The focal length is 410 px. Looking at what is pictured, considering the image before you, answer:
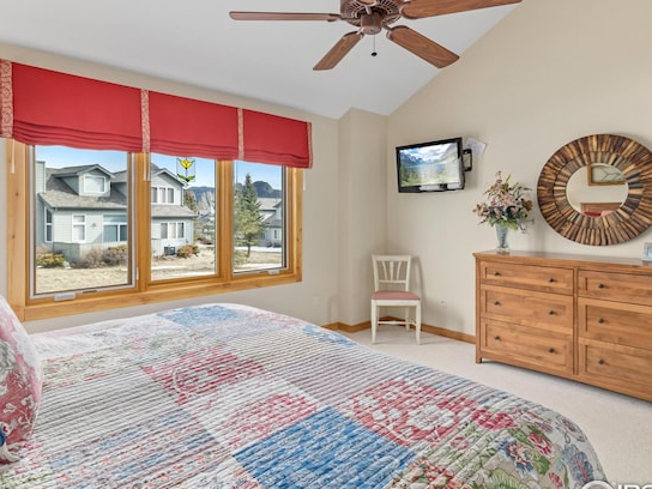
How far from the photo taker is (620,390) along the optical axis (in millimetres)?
2701

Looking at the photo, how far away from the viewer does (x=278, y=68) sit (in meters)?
3.51

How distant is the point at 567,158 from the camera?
329 cm

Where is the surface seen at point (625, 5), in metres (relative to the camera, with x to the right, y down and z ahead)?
(2.30, -1.84, 3.01)

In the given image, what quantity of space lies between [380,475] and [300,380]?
20.3 inches

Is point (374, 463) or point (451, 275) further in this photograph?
point (451, 275)

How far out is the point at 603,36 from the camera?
3124mm

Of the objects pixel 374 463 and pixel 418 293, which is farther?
pixel 418 293

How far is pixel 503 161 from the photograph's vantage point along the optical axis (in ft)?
12.3

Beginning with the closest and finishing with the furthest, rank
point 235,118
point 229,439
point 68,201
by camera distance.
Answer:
point 229,439 < point 68,201 < point 235,118

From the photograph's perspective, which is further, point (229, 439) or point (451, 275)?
point (451, 275)

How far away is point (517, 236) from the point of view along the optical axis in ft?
12.1

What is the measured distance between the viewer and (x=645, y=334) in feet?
8.49

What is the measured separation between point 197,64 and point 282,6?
0.82 metres

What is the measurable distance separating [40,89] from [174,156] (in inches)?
38.7

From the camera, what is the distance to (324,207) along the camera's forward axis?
14.5ft

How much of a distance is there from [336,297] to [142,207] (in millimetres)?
2234

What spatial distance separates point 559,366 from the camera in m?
3.01

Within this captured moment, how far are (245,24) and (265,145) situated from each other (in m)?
1.09

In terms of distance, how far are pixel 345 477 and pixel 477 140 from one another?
3.69m

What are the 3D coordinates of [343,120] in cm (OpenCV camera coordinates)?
(20, -137, 446)

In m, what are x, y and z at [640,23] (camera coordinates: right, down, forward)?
(2.37, -1.66, 2.94)

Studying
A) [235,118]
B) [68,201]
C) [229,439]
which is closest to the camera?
[229,439]
